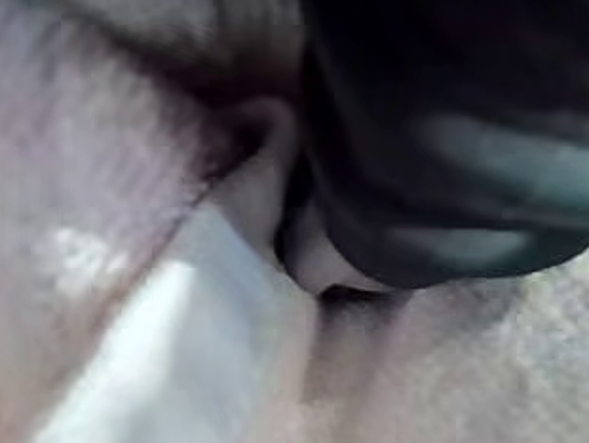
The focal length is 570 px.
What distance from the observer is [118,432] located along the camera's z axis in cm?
6.7

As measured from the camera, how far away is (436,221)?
6.2cm

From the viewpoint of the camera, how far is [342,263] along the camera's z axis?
75 millimetres

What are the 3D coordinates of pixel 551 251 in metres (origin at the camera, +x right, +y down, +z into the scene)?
(0.026, 0.003, 0.056)

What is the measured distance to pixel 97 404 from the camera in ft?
0.223

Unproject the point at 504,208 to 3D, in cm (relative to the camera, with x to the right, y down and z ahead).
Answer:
(2.1, -0.1, 5.4)

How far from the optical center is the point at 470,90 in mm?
51

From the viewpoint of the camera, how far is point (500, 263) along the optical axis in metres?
0.060

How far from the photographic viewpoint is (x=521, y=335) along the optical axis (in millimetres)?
71

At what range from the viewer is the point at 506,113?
52 millimetres

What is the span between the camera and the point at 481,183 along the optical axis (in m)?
0.057
